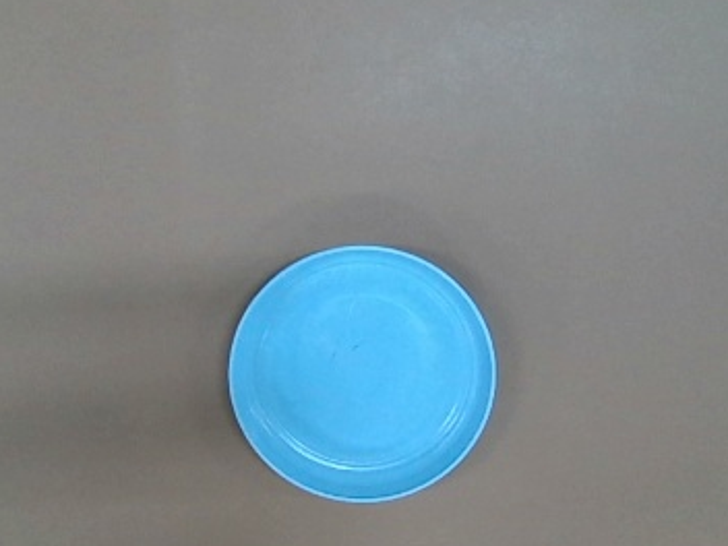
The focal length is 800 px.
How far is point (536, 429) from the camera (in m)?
0.621
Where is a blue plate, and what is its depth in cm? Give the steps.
Pixel: (362, 350)
Opposite edges: (230, 374), (495, 374)
Size in pixels = 495 − 230 = 265 px
Physical size ≈ 19.7 cm
Distance from the camera = focal length × physical size / size in pixels = 800 × 19.7 / 265 = 59.5 cm
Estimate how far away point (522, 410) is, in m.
0.619
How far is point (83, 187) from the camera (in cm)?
60.1
